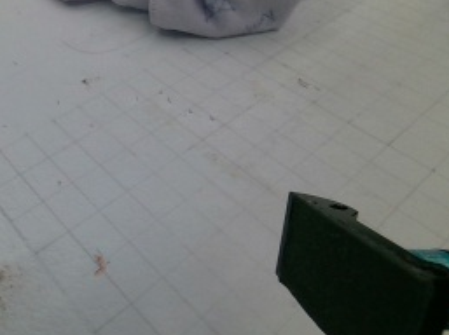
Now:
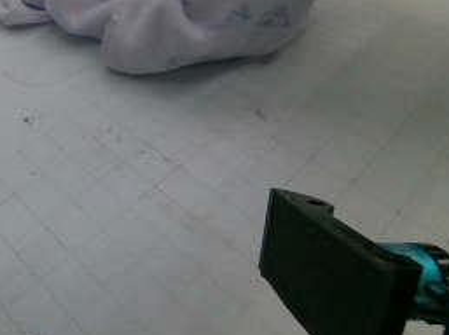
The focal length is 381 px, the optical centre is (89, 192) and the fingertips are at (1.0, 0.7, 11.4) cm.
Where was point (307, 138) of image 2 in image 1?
[346, 105]
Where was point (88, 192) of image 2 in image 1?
[141, 142]
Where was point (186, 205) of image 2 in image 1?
[230, 156]
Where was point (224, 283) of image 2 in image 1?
[264, 220]
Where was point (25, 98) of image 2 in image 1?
[83, 63]
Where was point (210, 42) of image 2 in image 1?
[241, 18]
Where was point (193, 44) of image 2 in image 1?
[226, 18]
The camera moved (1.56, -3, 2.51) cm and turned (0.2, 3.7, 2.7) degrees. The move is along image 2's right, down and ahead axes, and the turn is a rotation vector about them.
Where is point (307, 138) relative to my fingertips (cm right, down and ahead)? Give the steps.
In image 1: (346, 105)
Lens distortion: small
With the camera's turn undone = (346, 105) rotated by (-0.2, -3.7, -2.7) degrees = (307, 99)
Shift in y = 99 − 138 = -39 px
Pixels from centre = 99 − 192 = -93 px
Depth = (focal length × move down − pixels from centre × move ahead) / shift = (381 × (-3) − (-93) × 2.51) / (-39) = (-1143 − (-233.43)) / (-39) = -909.57 / (-39) = 23.3 cm
Right of the camera ≈ 13.5 cm
Down from the camera ≈ -3.3 cm
From the fingertips = (right, down, depth) − fingertips = (13.5, -3.3, 23.3) − (1.0, 0.7, 11.4) = (12.5, -4.0, 11.9) cm
Would closing now pinch that exact spot? no
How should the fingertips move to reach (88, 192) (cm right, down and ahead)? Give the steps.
In image 1: (141, 142)
Lens distortion: small
With the camera's turn undone = (141, 142) rotated by (-0.2, -3.7, -2.7) degrees = (114, 142)
Shift in y = 142 − 192 = -50 px
Pixels from centre = 142 − 192 = -50 px
Depth = (focal length × move down − pixels from centre × move ahead) / shift = (381 × (-3) − (-50) × 2.51) / (-50) = (-1143 − (-125.5)) / (-50) = -1017.5 / (-50) = 20.4 cm
Right of the camera = (x − centre x) × depth / focal length = (88 − 89) × 20.4 / 381 = -0.1 cm
Down from the camera = (y − centre y) × depth / focal length = (192 − 192) × 20.4 / 381 = 0.0 cm
From the fingertips = (right, down, depth) − fingertips = (-0.1, 0.0, 20.4) − (1.0, 0.7, 11.4) = (-1.1, -0.7, 9.0) cm
Would closing now pinch that exact spot? no
